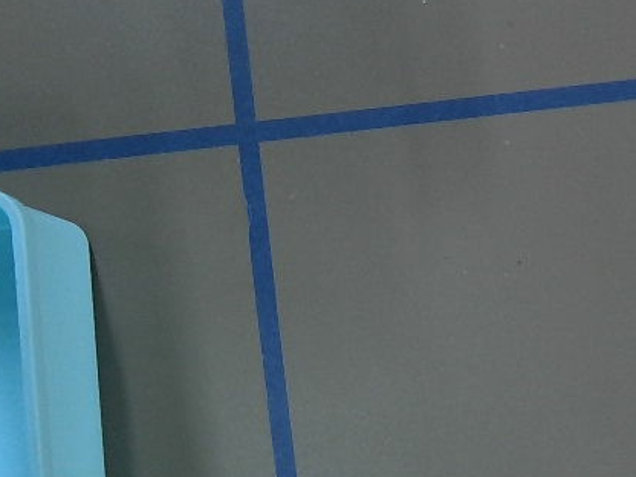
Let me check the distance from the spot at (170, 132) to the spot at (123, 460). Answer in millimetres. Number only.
165

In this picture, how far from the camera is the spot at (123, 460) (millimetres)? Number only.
348

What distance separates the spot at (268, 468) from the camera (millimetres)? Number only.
349

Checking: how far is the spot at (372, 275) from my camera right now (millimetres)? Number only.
350

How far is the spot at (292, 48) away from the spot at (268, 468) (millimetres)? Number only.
208

